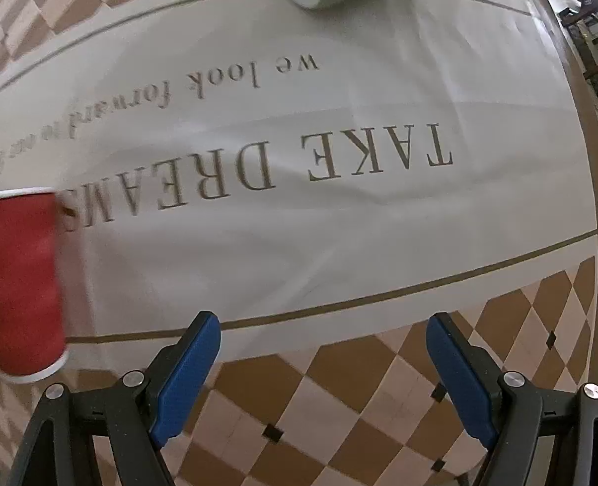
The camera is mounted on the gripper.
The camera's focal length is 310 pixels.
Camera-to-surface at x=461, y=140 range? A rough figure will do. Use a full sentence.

From the lens, the surface at x=461, y=140 is about 0.18 metres away.

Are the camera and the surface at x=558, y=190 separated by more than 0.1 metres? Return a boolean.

True

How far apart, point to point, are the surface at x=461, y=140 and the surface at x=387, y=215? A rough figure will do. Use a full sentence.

Measured point to point, the surface at x=461, y=140 and the surface at x=387, y=215 are 0.08 metres apart.

